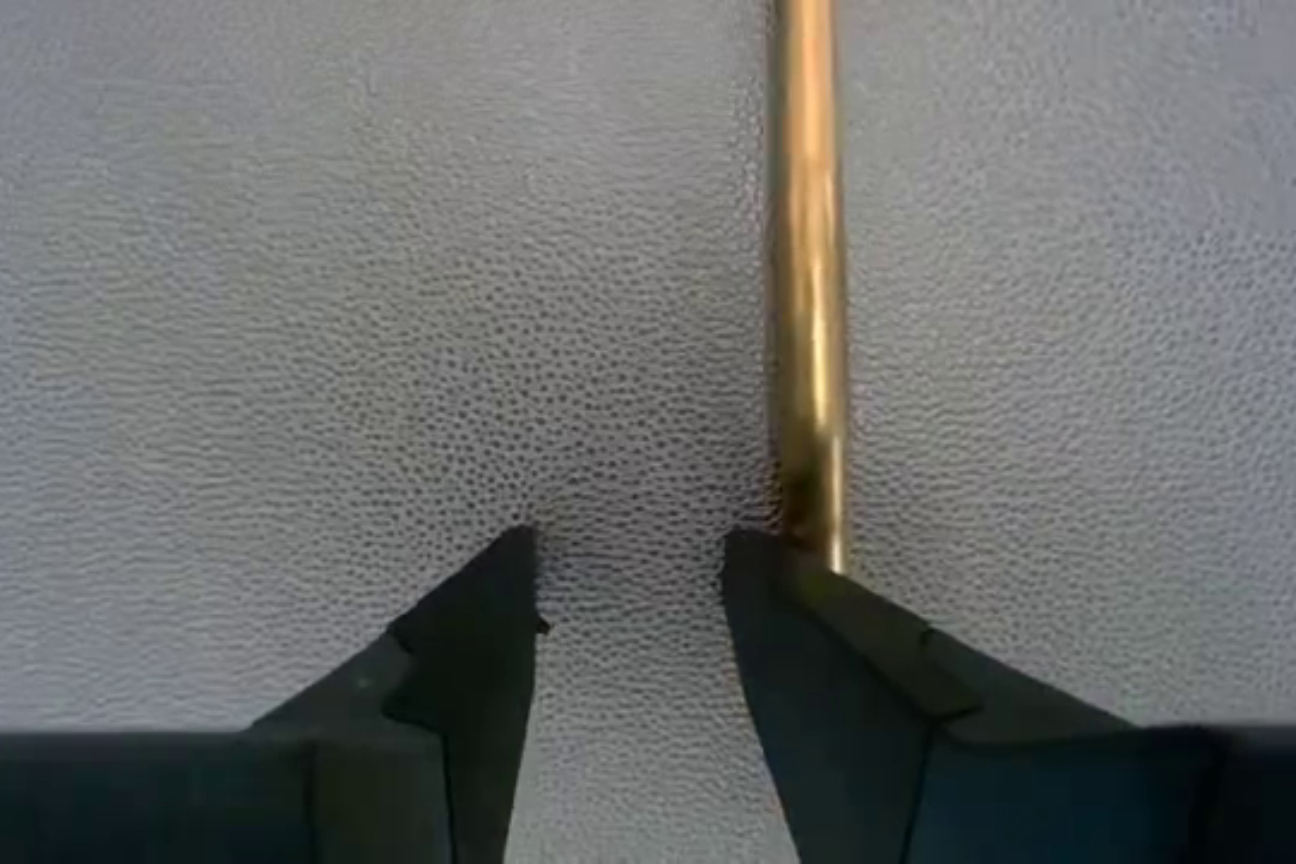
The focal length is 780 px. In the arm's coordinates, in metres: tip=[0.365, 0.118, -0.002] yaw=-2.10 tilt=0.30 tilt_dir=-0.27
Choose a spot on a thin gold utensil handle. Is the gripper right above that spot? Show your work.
Thin gold utensil handle: pixel (805, 265)
Spot straight below the gripper: (643, 554)
Error right in the image ≈ 0.022 m
Error up in the image ≈ 0.042 m
Image right, in the arm's axes = (cos(yaw), sin(yaw)) = (cos(-2.10), sin(-2.10)) = (-0.505, -0.863)
Image up, in the arm's axes = (-sin(yaw), cos(yaw)) = (0.863, -0.505)
Move = error right × image right + error up × image up = 0.022 × (-0.505, -0.863) + 0.042 × (0.863, -0.505) = (0.025, -0.040) m
Target = tip + move = (0.365, 0.118) + (0.025, -0.040) = (0.390, 0.078) m
Distance to move = √(0.025² + (-0.040)²) = 0.047 m
Lined up (within 0.02 m)? 0.047 ≥ 0.02, so no
